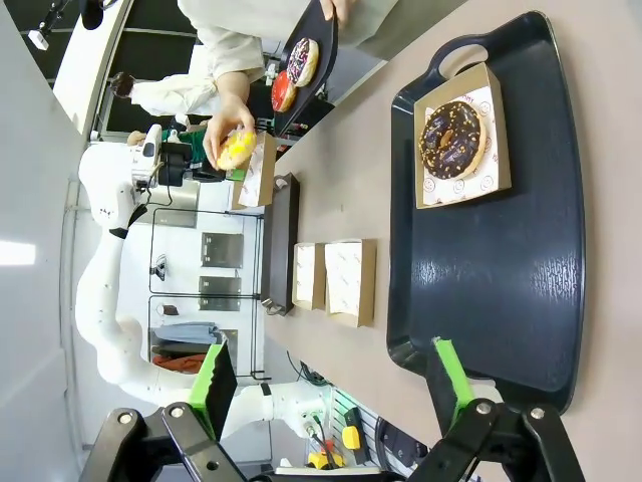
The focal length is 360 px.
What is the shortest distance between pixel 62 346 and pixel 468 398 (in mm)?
4258

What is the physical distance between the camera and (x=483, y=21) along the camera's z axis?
0.362 meters

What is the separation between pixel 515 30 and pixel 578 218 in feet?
0.689

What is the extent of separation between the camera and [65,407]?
2.924 metres

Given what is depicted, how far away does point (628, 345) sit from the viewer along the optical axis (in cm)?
20.9

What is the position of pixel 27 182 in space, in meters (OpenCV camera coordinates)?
(-2.441, -0.549, 2.230)

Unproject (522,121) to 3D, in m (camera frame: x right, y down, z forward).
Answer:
(0.200, -0.131, 0.319)

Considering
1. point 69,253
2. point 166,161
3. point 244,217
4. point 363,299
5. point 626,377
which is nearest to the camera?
point 626,377

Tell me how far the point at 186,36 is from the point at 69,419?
4.902 m

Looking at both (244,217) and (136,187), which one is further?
(244,217)

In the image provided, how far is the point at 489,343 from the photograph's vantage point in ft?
1.145

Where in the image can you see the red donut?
[283,91]

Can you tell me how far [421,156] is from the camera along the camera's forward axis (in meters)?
0.422

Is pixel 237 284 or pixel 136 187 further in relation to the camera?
pixel 237 284

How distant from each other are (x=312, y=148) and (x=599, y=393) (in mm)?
789

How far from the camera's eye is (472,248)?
0.381 meters

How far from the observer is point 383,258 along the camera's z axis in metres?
0.560

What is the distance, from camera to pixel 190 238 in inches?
158.31
